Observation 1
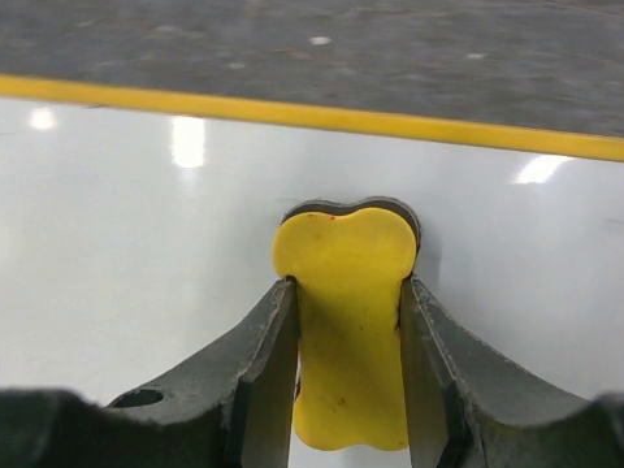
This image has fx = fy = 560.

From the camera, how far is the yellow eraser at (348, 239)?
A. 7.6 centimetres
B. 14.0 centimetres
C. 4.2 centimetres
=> B. 14.0 centimetres
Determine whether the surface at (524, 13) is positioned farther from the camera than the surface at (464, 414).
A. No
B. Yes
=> B. Yes
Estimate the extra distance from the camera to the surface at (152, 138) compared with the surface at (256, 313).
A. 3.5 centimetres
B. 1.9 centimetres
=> A. 3.5 centimetres
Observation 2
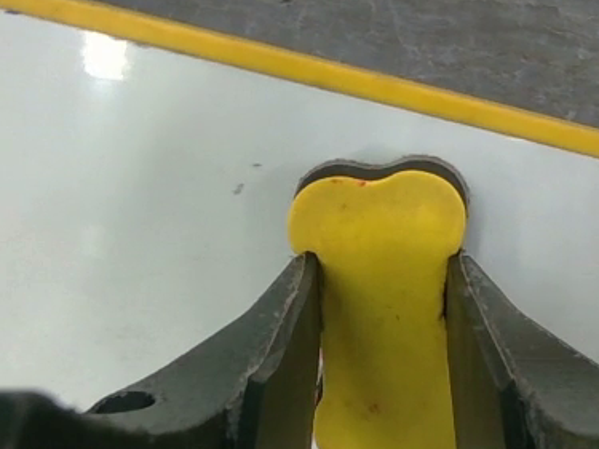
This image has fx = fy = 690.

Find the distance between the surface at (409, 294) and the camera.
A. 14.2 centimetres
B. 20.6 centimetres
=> A. 14.2 centimetres
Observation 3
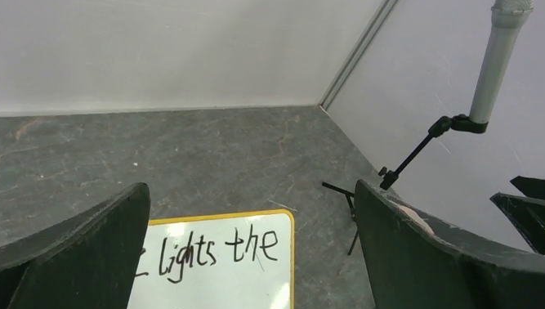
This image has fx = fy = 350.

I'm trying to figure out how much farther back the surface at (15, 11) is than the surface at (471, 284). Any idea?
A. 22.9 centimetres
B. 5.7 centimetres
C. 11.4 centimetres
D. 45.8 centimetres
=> D. 45.8 centimetres
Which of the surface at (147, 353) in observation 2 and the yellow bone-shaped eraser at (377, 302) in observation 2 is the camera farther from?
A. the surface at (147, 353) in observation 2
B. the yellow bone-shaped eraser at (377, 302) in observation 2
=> A. the surface at (147, 353) in observation 2
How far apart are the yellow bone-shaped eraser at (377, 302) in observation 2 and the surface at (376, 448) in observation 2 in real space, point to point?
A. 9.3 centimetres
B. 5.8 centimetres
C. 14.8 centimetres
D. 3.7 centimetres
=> D. 3.7 centimetres
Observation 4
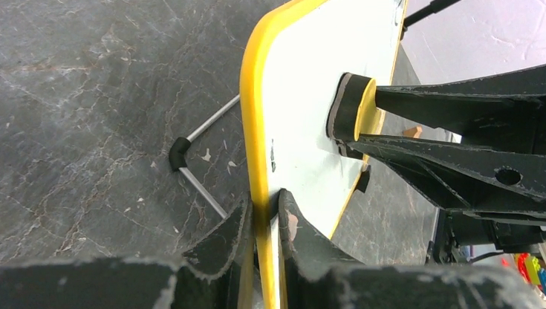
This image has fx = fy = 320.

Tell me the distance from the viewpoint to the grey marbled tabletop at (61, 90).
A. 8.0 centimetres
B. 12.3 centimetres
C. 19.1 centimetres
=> C. 19.1 centimetres
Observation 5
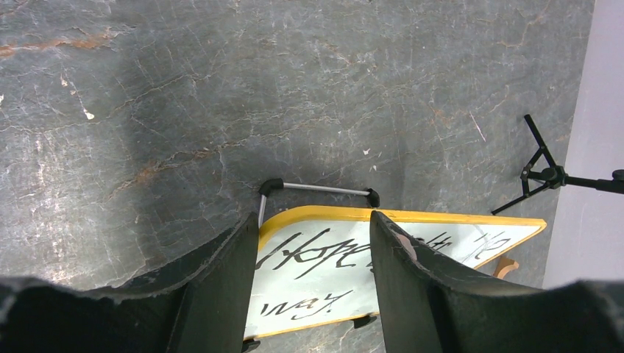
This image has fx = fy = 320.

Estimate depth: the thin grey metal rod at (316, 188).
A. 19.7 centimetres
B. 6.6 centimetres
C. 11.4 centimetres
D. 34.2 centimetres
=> D. 34.2 centimetres
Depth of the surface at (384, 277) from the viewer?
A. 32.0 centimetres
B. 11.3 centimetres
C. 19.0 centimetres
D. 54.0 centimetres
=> B. 11.3 centimetres
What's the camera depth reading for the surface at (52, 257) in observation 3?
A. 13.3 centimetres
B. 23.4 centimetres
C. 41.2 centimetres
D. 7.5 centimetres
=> D. 7.5 centimetres
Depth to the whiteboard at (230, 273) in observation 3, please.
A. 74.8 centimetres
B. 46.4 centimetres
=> B. 46.4 centimetres
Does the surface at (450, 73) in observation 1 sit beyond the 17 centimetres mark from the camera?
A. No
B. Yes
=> B. Yes
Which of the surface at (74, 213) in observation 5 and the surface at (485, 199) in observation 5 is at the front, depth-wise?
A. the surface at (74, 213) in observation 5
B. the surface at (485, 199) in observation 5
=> A. the surface at (74, 213) in observation 5
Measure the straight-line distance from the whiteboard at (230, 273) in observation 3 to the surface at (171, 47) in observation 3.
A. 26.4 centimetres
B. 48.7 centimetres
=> B. 48.7 centimetres
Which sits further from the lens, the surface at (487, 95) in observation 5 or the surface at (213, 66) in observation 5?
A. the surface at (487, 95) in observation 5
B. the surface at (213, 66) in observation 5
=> A. the surface at (487, 95) in observation 5
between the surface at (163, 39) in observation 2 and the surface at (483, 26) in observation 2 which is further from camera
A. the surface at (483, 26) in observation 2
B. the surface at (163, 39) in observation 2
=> A. the surface at (483, 26) in observation 2
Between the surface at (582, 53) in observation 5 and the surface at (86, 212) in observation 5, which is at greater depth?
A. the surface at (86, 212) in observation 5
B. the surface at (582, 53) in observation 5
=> B. the surface at (582, 53) in observation 5
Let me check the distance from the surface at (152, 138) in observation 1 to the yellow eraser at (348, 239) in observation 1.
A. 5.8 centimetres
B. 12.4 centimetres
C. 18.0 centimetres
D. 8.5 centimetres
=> A. 5.8 centimetres
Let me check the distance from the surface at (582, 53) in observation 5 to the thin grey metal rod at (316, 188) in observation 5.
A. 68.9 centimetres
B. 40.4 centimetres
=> A. 68.9 centimetres
